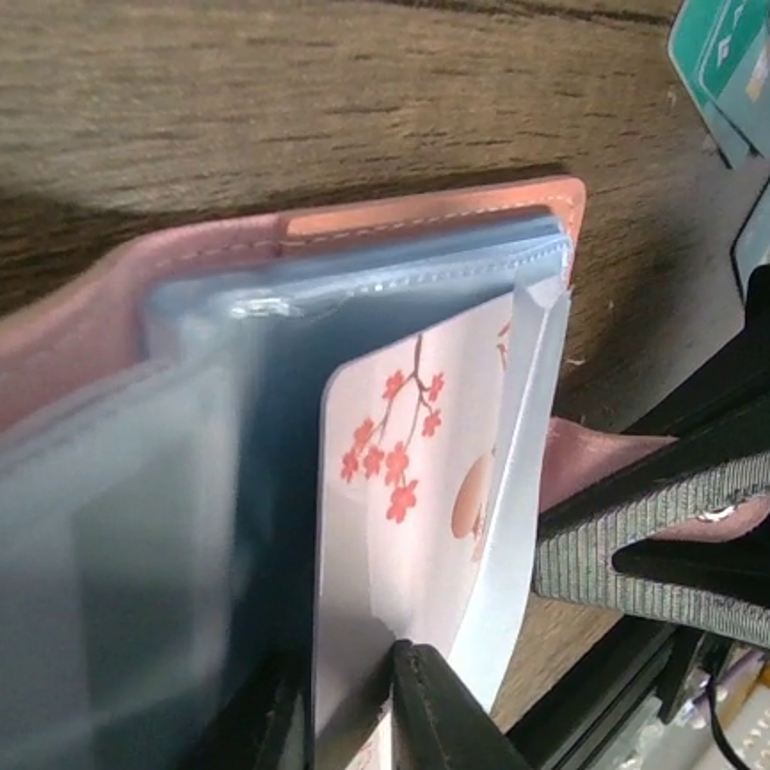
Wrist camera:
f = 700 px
Looking through the gripper camera, what's the vertical distance between the gripper's aim line and the teal card seen at x=685, y=34?
up 0.083 m
how far is the teal card seen at x=685, y=34 off the gripper centerline, left or right?
right 0.054 m
How far ahead of the fingertips is the teal card seen at x=685, y=34, measured along the gripper's pointing direction?
about 0.057 m
